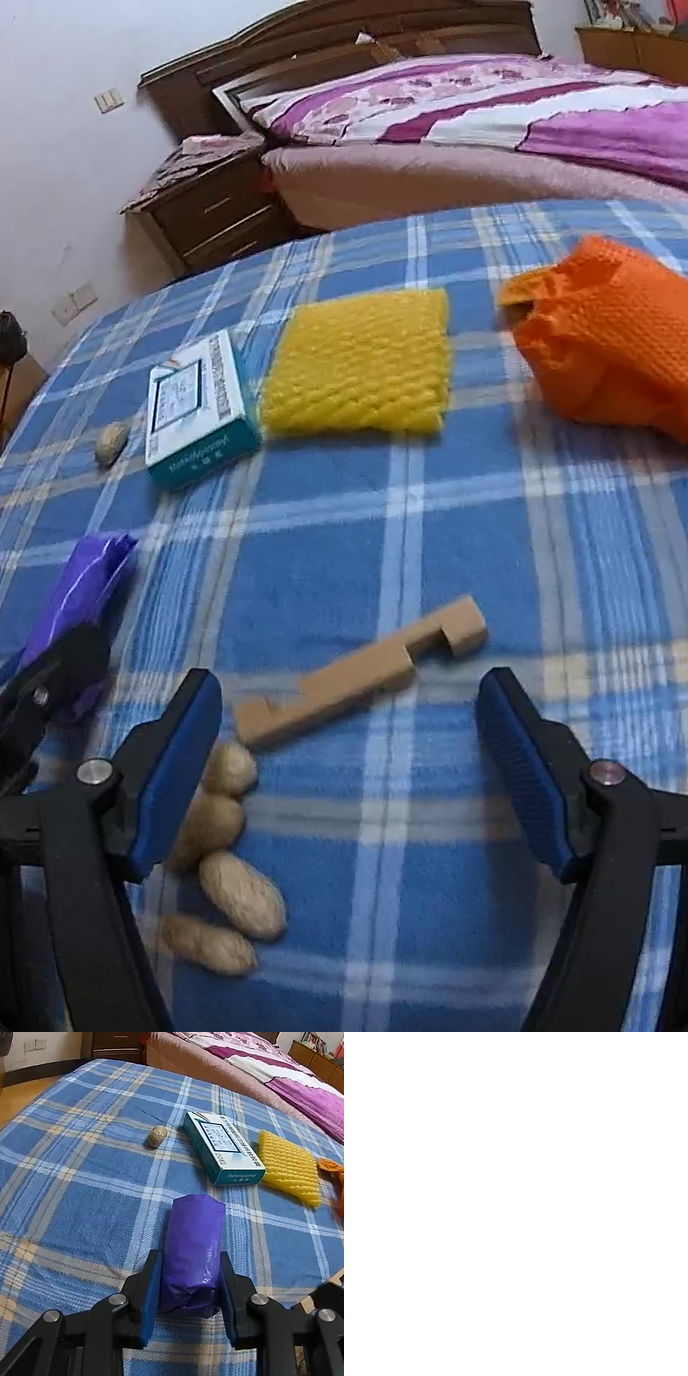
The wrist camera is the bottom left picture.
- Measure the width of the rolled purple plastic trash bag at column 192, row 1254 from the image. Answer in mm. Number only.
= 30
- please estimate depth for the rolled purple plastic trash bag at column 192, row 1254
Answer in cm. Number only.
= 10.8
